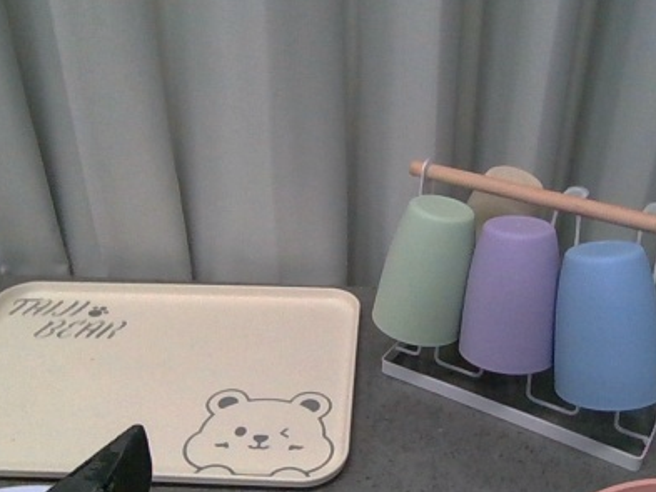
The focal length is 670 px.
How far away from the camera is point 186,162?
71.1 centimetres

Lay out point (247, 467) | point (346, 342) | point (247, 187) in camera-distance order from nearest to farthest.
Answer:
point (247, 467), point (346, 342), point (247, 187)

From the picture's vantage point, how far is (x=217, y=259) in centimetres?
74.9

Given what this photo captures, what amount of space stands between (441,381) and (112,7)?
44.6cm

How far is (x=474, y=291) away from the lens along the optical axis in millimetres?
500

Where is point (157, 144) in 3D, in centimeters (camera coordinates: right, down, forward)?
(-17.2, -10.2, 68.9)

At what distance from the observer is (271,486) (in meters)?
0.48

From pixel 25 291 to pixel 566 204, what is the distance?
1.876ft

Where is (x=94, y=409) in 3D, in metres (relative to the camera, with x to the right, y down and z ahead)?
(-0.197, 0.139, 0.561)

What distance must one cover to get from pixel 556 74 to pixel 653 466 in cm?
36.5

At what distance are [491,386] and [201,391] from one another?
0.25 meters

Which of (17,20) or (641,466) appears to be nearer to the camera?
(641,466)

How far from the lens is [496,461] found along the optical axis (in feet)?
1.61

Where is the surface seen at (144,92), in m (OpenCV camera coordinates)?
(-0.177, -0.148, 0.663)

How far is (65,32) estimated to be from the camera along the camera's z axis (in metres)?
0.63

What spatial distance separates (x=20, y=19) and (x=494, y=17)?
456mm

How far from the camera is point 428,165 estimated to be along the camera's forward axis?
55.5 cm

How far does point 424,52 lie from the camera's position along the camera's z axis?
2.075 ft

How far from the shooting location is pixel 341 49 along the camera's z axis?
0.65 m

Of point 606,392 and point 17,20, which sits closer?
point 606,392

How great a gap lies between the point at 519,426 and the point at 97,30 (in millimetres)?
513

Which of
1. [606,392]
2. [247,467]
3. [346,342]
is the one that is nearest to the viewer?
[606,392]

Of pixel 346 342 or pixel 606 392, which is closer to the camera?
pixel 606 392
